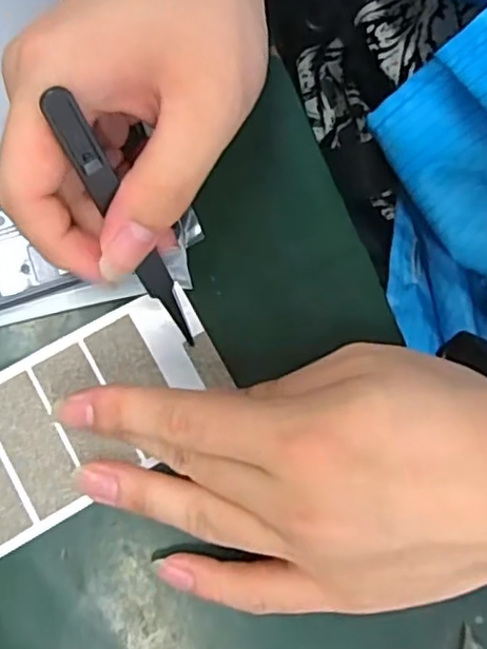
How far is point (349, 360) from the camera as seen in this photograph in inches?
9.09

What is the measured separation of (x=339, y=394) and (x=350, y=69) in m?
0.22

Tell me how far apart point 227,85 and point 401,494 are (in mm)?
130

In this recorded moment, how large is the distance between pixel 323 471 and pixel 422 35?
0.607 ft

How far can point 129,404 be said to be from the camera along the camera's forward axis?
22.1cm

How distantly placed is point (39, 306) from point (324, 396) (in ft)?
0.35

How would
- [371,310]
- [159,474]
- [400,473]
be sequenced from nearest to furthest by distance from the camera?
[400,473], [159,474], [371,310]

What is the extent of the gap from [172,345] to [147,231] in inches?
2.60

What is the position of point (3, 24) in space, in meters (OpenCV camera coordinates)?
(-0.099, -0.124, 0.244)

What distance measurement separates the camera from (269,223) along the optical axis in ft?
0.85

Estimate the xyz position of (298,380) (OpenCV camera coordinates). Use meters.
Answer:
(0.018, 0.017, 0.236)

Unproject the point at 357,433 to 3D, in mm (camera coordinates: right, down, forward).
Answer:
(33, 30, 210)

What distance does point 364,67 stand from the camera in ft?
1.17

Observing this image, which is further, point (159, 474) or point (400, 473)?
point (159, 474)

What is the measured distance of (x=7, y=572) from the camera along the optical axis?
238 mm

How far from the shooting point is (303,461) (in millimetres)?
209

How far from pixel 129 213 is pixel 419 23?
167 mm

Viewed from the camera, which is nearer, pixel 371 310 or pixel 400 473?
pixel 400 473

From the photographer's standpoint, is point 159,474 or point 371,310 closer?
point 159,474

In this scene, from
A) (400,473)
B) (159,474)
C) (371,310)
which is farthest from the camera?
(371,310)

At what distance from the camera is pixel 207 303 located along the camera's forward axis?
0.830ft

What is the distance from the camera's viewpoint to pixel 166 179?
185 millimetres

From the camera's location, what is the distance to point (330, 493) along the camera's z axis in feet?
0.68
